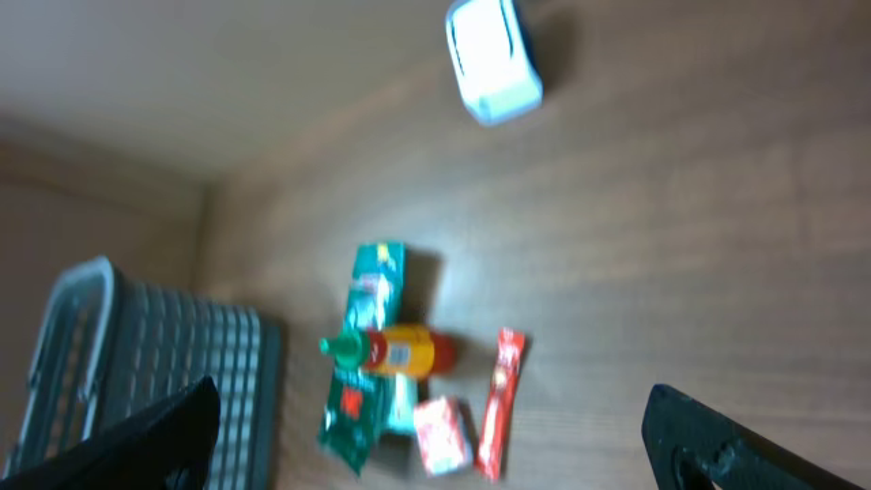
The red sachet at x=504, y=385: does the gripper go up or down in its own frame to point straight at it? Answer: In the end effector's frame, the vertical direction toward the red sachet at x=504, y=385 is down.
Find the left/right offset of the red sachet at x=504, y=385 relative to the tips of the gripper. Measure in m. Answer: Centering the tool tip on the red sachet at x=504, y=385 calls for a sideways translation of 0.077 m right.
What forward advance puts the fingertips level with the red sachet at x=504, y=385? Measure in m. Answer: The approach depth from the fingertips to the red sachet at x=504, y=385 is about 0.303 m.
